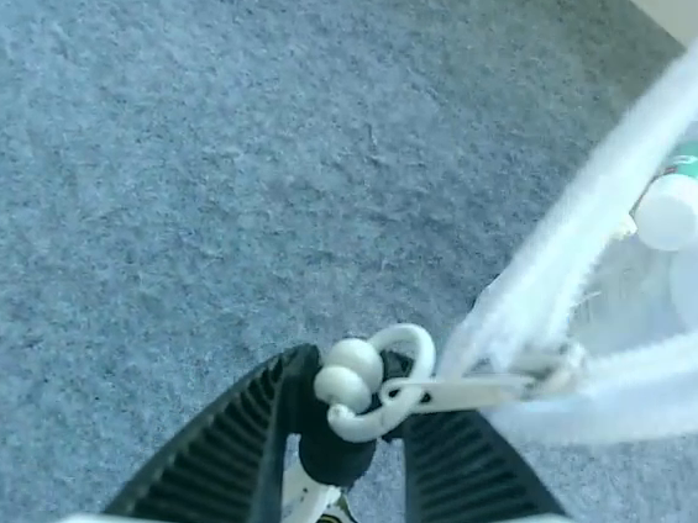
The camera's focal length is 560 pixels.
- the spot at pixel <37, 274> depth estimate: 22.2 cm
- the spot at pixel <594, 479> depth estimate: 23.5 cm
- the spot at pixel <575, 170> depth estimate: 32.2 cm
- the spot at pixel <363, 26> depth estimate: 33.7 cm
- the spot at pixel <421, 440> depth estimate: 10.1 cm
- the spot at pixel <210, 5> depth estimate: 31.4 cm
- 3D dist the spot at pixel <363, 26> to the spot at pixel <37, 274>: 22.7 cm
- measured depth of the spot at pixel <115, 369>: 21.2 cm
